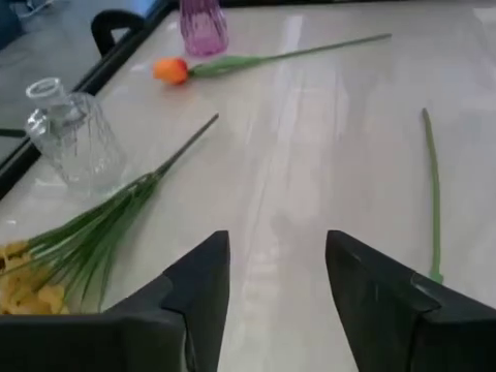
- How much higher or lower than the tool line is the purple vase, as seen by the wrist camera, in centimeters?
- Up 11.4cm.
- how far r the fingers from the orange tulip
Answer in centimeters.
- About 37.7cm.
- How far should I advance the hand so its fingertips are level with the purple vase, in centimeters?
- About 42.6cm.
- Q: lateral offset of the purple vase from the end effector's fingertips. Answer in centimeters.
- Left 7.4cm.
